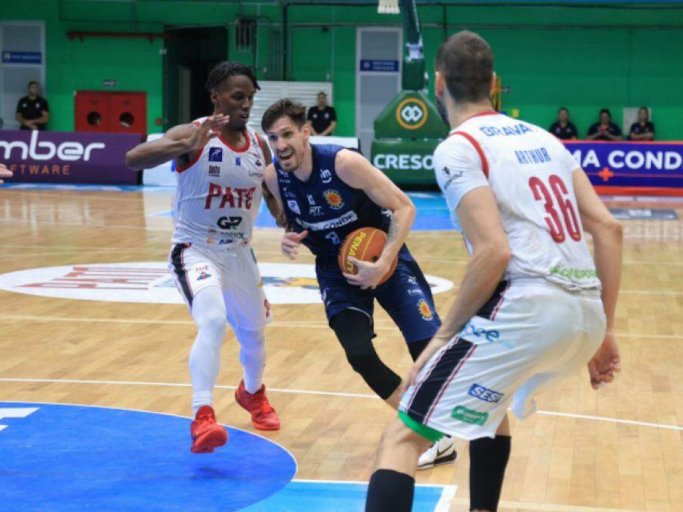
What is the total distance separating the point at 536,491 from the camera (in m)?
5.33

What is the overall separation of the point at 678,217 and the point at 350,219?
45.7 feet

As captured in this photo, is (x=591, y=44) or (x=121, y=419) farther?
(x=591, y=44)

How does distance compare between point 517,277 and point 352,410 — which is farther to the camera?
point 352,410

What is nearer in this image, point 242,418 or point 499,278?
point 499,278

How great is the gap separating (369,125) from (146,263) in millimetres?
16864

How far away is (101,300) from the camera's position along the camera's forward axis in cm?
1053

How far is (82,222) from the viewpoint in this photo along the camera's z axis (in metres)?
16.7

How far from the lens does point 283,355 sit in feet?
27.5

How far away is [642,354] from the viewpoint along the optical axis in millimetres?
8492

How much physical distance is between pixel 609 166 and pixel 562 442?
1739 centimetres

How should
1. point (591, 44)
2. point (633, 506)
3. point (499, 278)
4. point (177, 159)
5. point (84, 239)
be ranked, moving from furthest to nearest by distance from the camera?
point (591, 44), point (84, 239), point (177, 159), point (633, 506), point (499, 278)

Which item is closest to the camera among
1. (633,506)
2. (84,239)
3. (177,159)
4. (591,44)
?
(633,506)

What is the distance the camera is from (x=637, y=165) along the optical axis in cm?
2263

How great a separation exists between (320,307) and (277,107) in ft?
16.2

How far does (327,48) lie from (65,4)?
695cm

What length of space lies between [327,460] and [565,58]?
2349cm

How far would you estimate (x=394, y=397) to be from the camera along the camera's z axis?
551 cm

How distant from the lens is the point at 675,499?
5.19 meters

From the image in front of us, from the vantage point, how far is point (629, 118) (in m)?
27.5

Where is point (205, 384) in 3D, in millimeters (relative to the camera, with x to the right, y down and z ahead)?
(-690, 652, 5770)

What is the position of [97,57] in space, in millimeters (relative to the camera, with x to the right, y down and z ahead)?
(-6367, -5178, 29538)

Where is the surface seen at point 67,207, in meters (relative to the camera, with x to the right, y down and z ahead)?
(-4.57, -0.82, 18.96)
